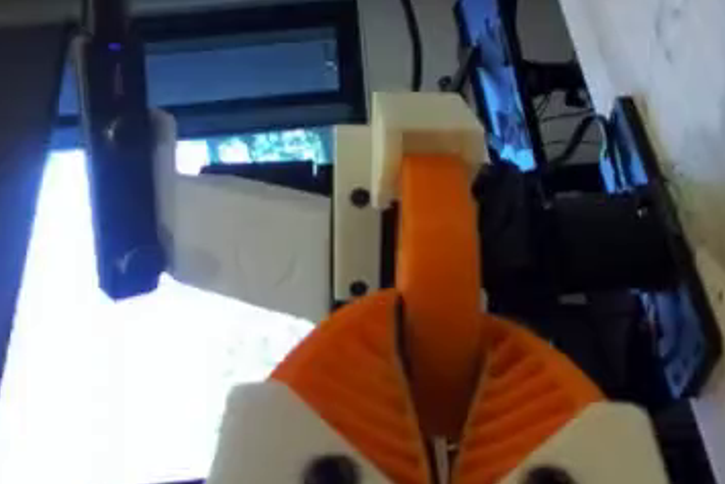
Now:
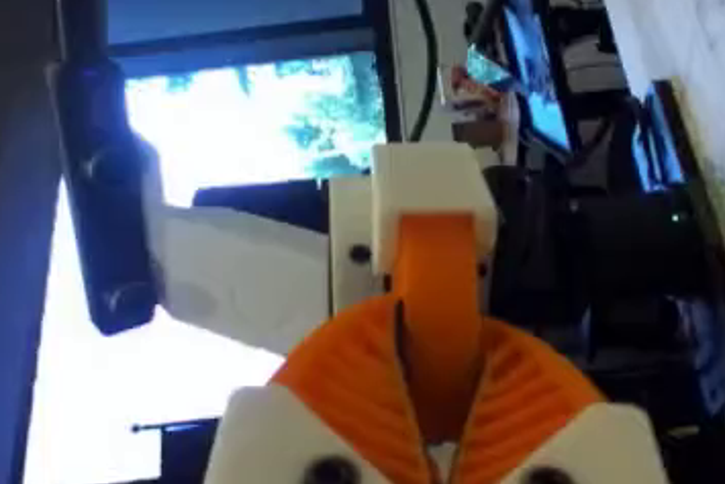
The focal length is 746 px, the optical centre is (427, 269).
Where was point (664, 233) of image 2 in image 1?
[630, 227]
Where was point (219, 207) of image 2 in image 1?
[225, 174]
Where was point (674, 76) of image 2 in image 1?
[637, 92]
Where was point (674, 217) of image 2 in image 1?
[639, 212]
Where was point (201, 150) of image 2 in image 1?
hidden
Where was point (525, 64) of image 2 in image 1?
[497, 118]
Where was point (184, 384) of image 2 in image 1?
[145, 449]
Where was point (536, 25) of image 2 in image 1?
[508, 74]
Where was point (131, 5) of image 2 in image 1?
hidden
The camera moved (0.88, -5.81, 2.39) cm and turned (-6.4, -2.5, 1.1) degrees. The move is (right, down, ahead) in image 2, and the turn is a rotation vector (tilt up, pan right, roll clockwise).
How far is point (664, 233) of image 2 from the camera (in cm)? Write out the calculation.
Match in image 1: (630, 227)
Lens distortion: small
Corrected for the turn = (630, 227) rotated by (6.4, 2.5, -1.1) degrees = (667, 137)
Disparity in y = 137 − 233 = -96 px
Pixels from centre = 137 − 269 = -132 px
Depth = (focal length × move down − pixels from centre × move ahead) ÷ disparity = (746 × (-5.81) − (-132) × 2.39) ÷ (-96) = (-4334.26 − (-315.48)) ÷ (-96) = -4018.78 ÷ (-96) = 41.9 cm
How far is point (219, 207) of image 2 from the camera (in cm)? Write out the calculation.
Match in image 1: (225, 174)
Lens distortion: small
Corrected for the turn = (225, 174) rotated by (6.4, 2.5, -1.1) degrees = (253, 93)
Disparity in y = 93 − 207 = -114 px
Pixels from centre = 93 − 269 = -176 px
Depth = (focal length × move down − pixels from centre × move ahead) ÷ disparity = (746 × (-5.81) − (-176) × 2.39) ÷ (-114) = (-4334.26 − (-420.64)) ÷ (-114) = -3913.62 ÷ (-114) = 34.3 cm
